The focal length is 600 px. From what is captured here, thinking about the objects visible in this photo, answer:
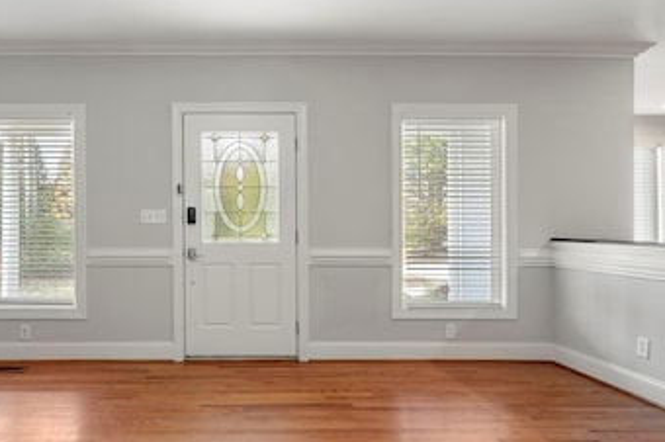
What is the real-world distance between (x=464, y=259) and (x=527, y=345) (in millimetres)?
898

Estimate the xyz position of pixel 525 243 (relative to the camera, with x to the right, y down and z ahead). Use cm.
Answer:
(161, 20, 546)

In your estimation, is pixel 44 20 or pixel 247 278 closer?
pixel 44 20

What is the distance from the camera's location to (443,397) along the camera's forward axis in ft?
13.7

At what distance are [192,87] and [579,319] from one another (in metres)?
3.67

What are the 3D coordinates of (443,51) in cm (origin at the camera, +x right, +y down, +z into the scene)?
(90, -142, 530)

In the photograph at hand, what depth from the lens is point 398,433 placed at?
11.2ft

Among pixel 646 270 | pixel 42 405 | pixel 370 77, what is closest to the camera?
pixel 42 405

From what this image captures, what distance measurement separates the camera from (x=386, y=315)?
5231 mm

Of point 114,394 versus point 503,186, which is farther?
point 503,186

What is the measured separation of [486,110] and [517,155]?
47 centimetres

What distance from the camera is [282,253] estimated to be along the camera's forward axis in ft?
16.7

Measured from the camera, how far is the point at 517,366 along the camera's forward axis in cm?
519

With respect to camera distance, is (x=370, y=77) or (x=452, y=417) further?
(x=370, y=77)

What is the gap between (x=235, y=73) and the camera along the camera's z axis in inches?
199

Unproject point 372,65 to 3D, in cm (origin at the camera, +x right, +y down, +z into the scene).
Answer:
(31, -132, 524)

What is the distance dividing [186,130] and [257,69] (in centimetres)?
78

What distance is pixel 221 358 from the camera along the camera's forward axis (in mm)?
5005

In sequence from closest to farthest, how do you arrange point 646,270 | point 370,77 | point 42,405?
point 42,405, point 646,270, point 370,77

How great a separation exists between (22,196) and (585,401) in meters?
4.51

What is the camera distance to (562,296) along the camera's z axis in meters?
5.36

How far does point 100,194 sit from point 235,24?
1.79 meters

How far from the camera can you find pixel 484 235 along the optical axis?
5418 millimetres
